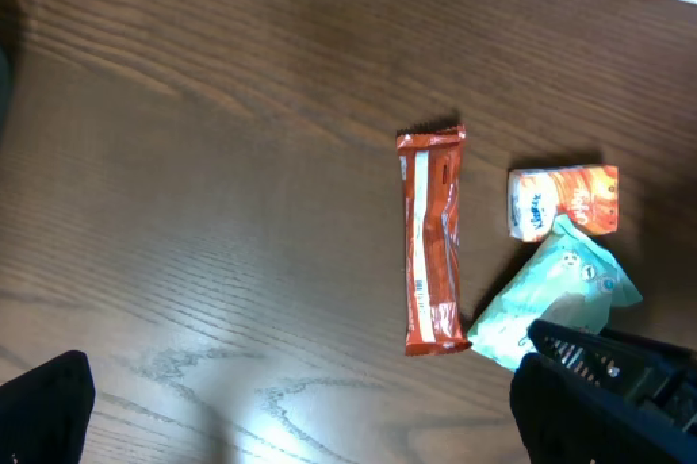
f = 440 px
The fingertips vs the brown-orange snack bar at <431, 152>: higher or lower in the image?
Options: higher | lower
lower
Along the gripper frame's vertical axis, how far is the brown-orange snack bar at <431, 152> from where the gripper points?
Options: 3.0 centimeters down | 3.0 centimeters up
3.0 centimeters down
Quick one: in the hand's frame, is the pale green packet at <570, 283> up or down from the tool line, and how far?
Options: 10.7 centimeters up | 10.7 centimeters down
10.7 centimeters down
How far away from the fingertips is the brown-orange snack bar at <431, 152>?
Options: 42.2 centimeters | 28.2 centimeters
28.2 centimeters
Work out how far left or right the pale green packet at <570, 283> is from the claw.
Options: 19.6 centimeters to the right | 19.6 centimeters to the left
19.6 centimeters to the right
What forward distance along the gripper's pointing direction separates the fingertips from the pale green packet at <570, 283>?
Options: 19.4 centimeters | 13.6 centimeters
19.4 centimeters
